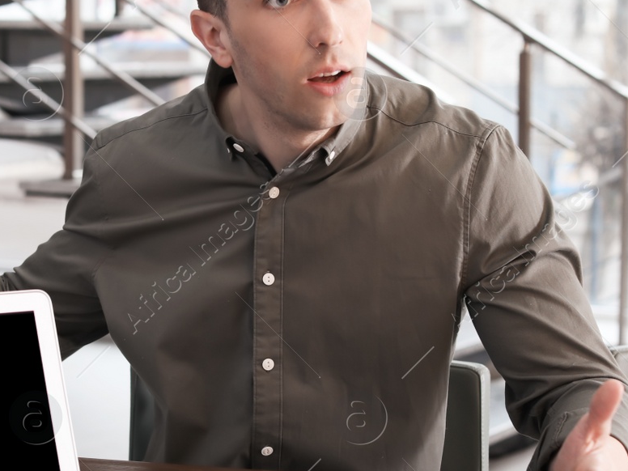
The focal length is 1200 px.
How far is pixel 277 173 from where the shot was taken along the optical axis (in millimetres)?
1539

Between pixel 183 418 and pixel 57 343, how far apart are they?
41cm

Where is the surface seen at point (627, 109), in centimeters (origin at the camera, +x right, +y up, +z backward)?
(104, 42, -414)

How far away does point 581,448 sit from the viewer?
1103 mm

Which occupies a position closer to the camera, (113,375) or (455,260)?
(455,260)

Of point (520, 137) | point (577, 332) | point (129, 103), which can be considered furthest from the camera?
point (129, 103)

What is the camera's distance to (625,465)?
117 cm

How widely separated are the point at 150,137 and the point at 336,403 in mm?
471

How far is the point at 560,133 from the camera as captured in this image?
217 inches

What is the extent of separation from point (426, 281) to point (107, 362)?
338cm

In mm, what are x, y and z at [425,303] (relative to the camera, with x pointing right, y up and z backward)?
(132, -81, -1456)

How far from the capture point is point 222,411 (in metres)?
1.47

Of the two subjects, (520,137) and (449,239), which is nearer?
(449,239)

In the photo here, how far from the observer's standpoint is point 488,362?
13.4 ft

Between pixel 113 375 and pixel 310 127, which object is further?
pixel 113 375

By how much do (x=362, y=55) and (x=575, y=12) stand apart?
413cm

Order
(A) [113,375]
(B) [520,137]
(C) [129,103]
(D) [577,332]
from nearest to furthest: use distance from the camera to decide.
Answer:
(D) [577,332] < (B) [520,137] < (A) [113,375] < (C) [129,103]

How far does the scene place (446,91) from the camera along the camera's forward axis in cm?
587

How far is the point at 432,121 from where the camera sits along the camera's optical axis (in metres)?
1.54

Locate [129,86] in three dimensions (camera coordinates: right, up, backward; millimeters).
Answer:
(-631, 511, -4069)

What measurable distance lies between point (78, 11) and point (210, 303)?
2.30 metres

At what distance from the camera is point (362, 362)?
4.76ft

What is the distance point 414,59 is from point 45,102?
8.21ft
